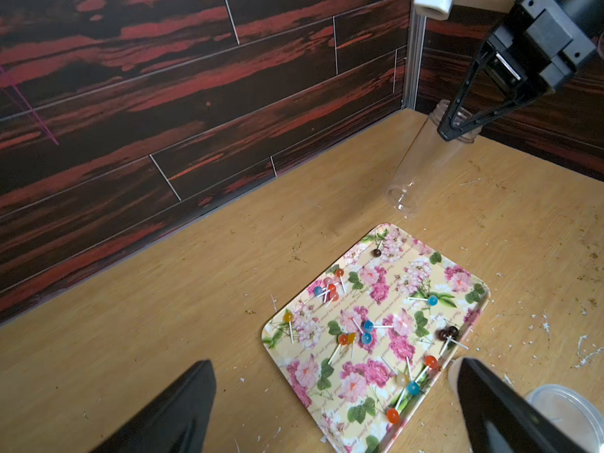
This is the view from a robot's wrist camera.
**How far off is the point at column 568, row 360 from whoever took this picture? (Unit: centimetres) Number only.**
28

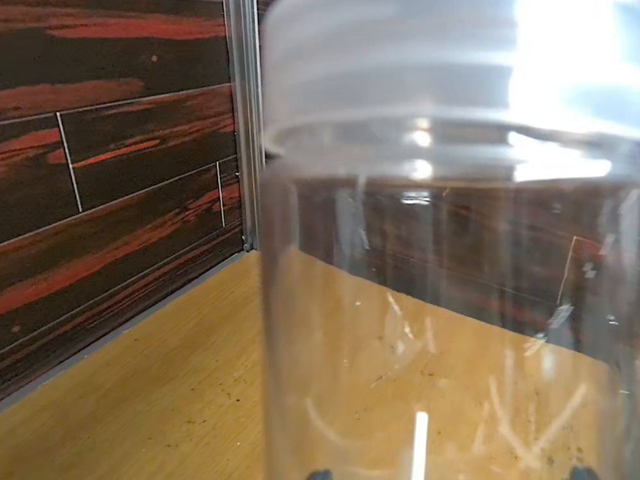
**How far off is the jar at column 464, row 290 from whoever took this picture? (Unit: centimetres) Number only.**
6

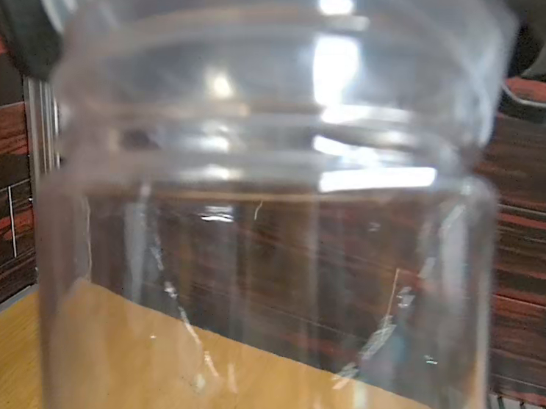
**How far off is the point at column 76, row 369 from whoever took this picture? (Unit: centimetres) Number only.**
6

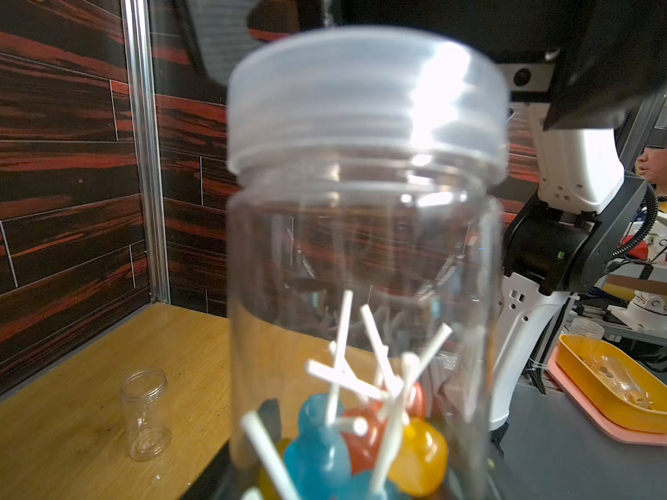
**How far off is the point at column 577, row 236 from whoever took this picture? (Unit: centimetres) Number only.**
30

